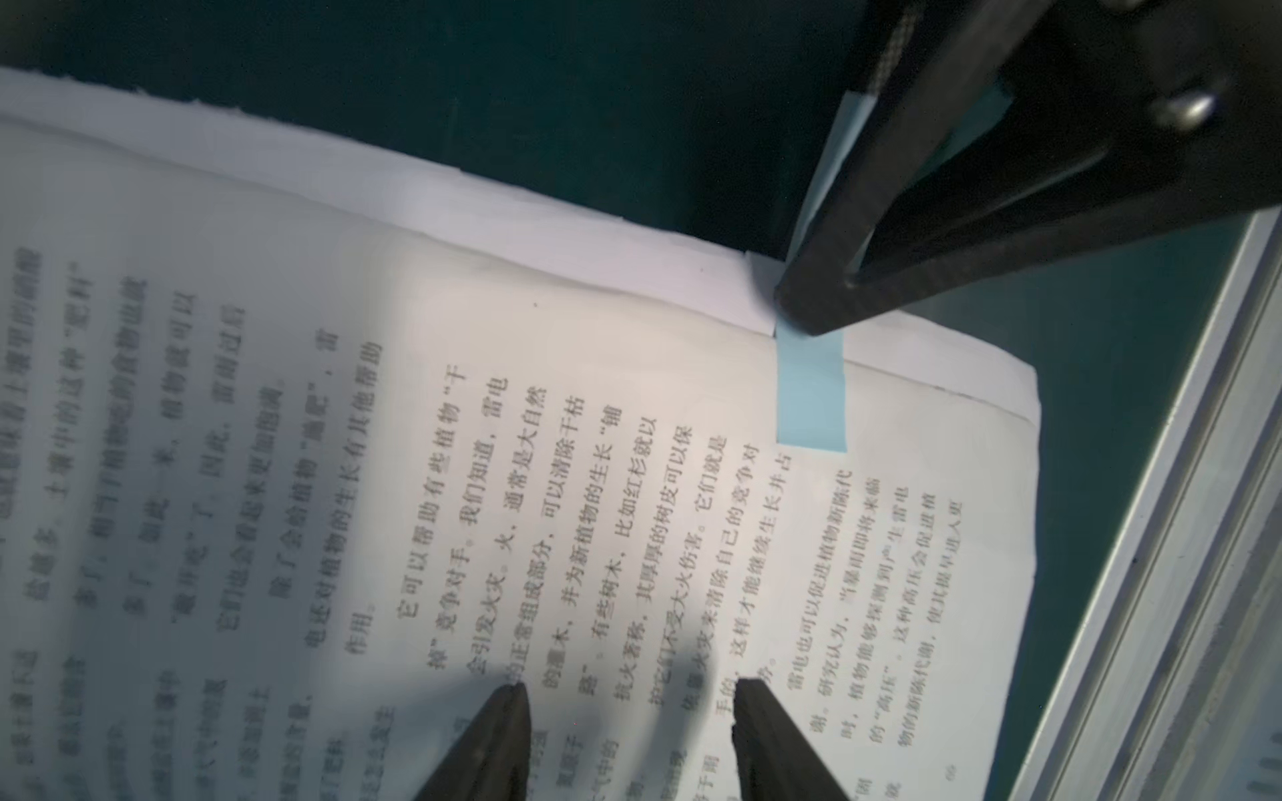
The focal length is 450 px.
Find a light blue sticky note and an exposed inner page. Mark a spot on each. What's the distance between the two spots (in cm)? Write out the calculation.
Light blue sticky note: pixel (812, 360), depth ≈ 11.1 cm
Exposed inner page: pixel (384, 474), depth ≈ 9.4 cm
Offset across the image ≈ 10.0 cm
Depth offset = 11.1 − 9.4 = 1.7 cm
Total distance = √(offset across the image² + depth offset²) = √(10.0² + 1.7²) = 10.1 cm
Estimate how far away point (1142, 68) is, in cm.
6.3
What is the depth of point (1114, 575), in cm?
16.3
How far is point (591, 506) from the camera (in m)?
0.101
